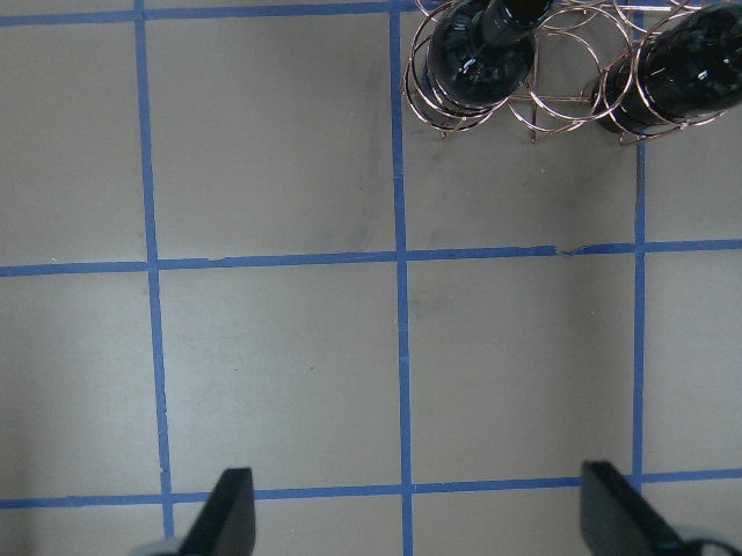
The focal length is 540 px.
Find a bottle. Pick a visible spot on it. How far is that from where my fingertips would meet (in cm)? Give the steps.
Where the fingertips would meet: pixel (414, 475), depth ≈ 16.0 cm
Bottle: pixel (480, 51), depth ≈ 33.6 cm
Ahead = object depth - fingertip depth = 33.6 - 16.0 = 17.6 cm
Right of the fingertips ≈ 5.4 cm
Down from the fingertips ≈ -20.0 cm
Distance = √(ahead² + right² + down²) = √(17.6² + 5.4² + (-20.0)²) = 27.2 cm
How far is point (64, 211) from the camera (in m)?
0.521
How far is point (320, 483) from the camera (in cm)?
54.8
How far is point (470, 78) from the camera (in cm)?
35.2
